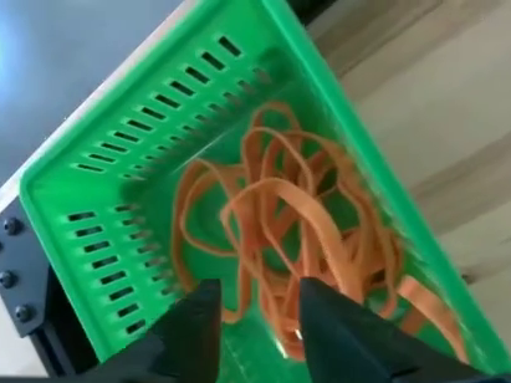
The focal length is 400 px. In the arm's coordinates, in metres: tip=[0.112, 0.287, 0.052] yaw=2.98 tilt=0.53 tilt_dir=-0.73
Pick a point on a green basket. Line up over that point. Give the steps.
Green basket: at (199, 148)
Spot straight below the gripper: (306, 272)
Offset right in the picture ≈ -0.049 m
Offset up in the picture ≈ 0.049 m
Picture right, in the arm's axes = (cos(yaw), sin(yaw)) = (cos(2.98), sin(2.98)) = (-0.987, 0.161)
Picture up, in the arm's axes = (-sin(yaw), cos(yaw)) = (-0.161, -0.987)
Move = offset right × picture right + offset up × picture up = -0.049 × (-0.987, 0.161) + 0.049 × (-0.161, -0.987) = (0.040, -0.056) m
Goal = tip + move = (0.112, 0.287) + (0.040, -0.056) = (0.152, 0.231) m
Distance to move = √(0.040² + (-0.056)²) = 0.069 m
Lined up to begin with (within 0.02 m)? 0.069 ≥ 0.02, so no
